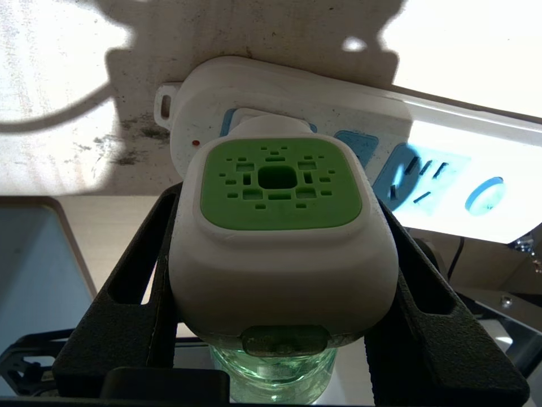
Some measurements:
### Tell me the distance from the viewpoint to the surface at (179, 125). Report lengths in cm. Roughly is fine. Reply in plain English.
About 13 cm from the camera.

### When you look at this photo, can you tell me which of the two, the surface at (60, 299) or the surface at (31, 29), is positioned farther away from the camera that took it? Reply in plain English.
The surface at (60, 299) lies farther out.

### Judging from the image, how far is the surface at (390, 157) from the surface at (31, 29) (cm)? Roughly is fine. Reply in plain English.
About 14 cm.

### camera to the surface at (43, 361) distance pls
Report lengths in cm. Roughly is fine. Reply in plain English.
I'd say 34 cm.

